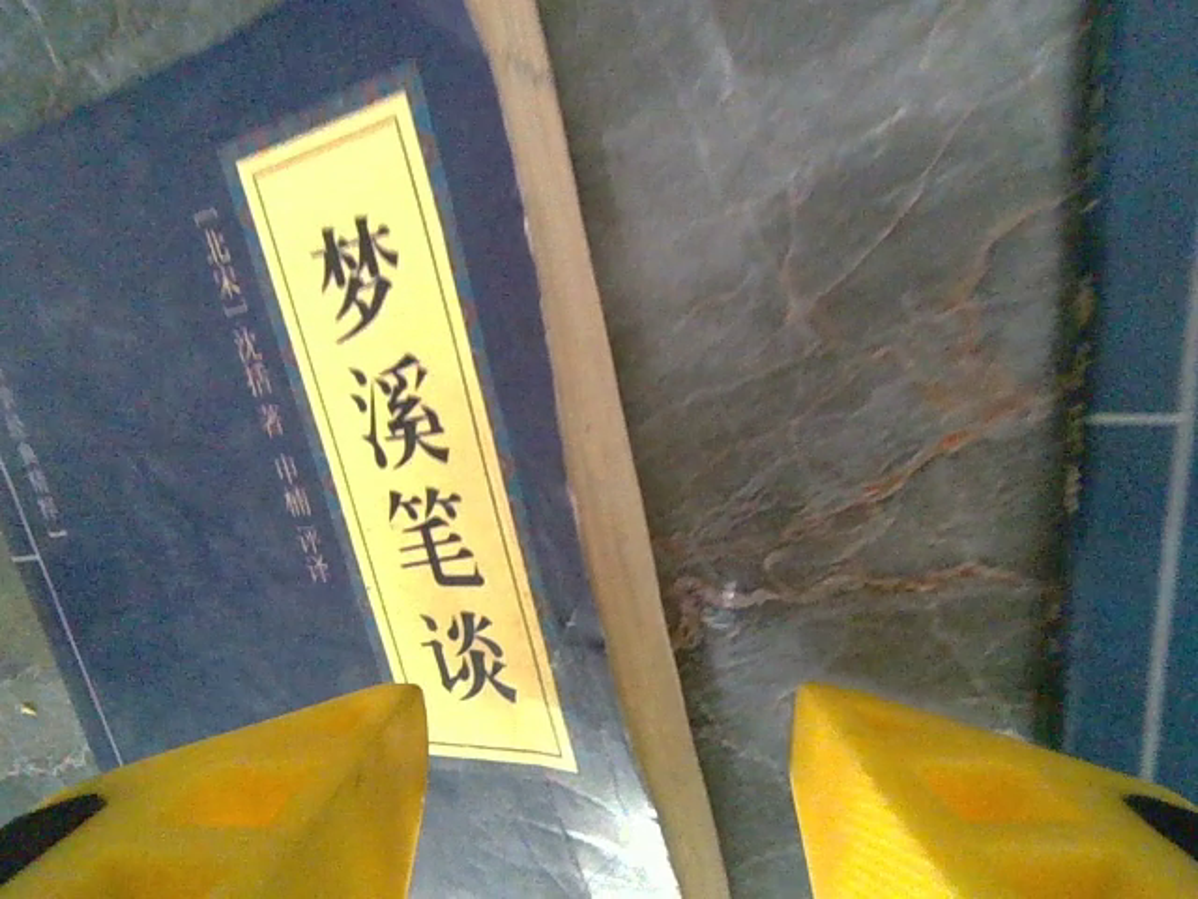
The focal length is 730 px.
length (the yellow label at <343, 206>): 0.09 m
